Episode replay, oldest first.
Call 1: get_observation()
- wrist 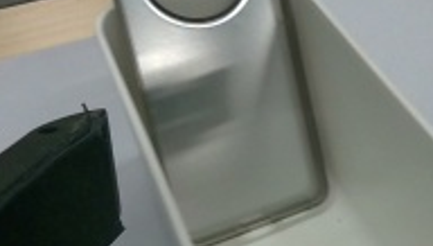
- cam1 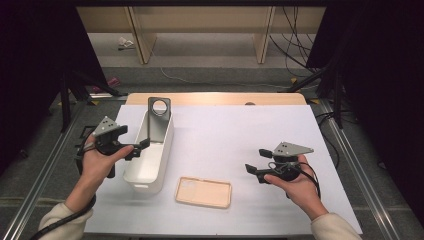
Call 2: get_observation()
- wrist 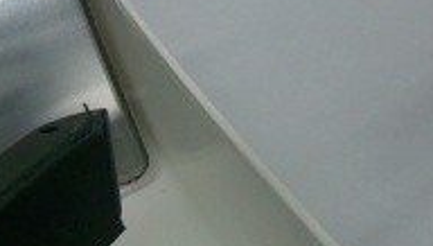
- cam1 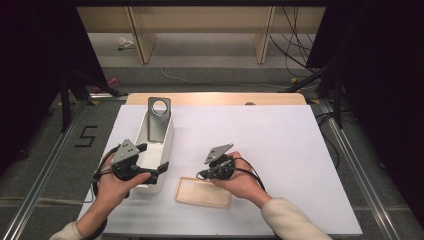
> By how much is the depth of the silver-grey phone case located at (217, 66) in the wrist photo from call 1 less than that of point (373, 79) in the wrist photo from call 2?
2.6 inches
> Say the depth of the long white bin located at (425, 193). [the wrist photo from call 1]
7.0 inches
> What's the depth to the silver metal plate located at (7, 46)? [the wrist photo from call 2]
9.5 inches
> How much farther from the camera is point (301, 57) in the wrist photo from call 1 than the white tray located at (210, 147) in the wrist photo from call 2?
2.7 inches
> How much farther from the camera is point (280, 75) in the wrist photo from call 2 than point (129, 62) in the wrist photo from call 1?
3.3 inches
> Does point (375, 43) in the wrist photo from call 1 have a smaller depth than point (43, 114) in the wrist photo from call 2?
no
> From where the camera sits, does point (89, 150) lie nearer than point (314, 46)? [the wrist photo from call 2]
yes
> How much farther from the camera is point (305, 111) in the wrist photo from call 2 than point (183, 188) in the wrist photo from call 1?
1.9 inches
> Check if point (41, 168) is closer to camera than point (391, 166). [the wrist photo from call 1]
yes
